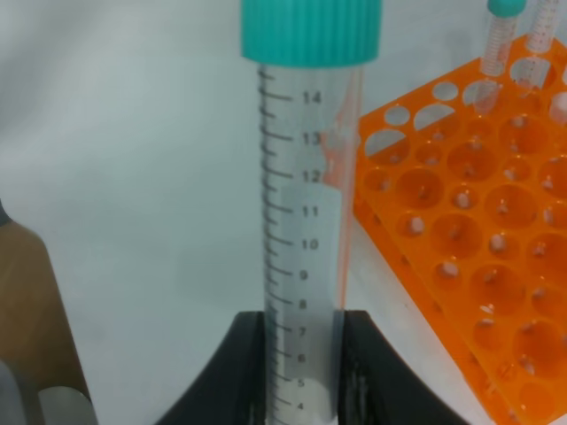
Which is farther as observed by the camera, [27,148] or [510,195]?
[27,148]

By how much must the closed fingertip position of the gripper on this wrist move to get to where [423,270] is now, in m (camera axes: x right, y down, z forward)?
(0.074, -0.001, 0.176)

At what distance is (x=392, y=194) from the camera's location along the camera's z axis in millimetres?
320

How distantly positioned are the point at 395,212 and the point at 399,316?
68 millimetres

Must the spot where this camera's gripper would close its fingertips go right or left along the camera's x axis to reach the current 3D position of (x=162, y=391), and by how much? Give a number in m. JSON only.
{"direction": "left", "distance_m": 0.078}

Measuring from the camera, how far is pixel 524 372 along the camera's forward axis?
0.881ft

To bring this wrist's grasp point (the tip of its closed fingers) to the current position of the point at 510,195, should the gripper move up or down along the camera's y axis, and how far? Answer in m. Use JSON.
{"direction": "up", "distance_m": 0.043}

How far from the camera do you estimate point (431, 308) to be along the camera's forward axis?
0.314 m

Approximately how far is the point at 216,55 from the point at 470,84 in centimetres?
21.5

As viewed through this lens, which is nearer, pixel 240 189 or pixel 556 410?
pixel 556 410

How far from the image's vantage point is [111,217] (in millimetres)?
397

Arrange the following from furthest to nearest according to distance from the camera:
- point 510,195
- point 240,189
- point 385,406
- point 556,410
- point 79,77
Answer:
point 79,77 > point 240,189 > point 510,195 > point 556,410 > point 385,406

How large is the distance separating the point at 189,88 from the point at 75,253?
0.531 feet

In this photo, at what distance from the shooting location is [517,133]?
34.3 centimetres

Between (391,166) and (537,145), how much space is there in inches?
3.74

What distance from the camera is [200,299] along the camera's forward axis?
0.357m

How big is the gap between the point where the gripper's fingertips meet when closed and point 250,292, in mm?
237

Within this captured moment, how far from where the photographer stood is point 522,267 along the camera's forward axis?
29.4cm

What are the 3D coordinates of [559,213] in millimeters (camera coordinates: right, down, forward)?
(161, -1, 313)

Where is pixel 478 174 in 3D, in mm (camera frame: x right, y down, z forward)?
(122, -25, 331)

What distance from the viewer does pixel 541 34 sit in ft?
1.089

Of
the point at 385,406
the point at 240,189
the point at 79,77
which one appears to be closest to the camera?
the point at 385,406

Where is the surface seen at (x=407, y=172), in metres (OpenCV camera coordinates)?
(0.077, -0.027, 0.325)

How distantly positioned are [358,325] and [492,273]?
0.216 metres

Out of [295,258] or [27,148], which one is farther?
[27,148]

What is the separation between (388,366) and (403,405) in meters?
0.011

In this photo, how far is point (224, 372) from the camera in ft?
0.294
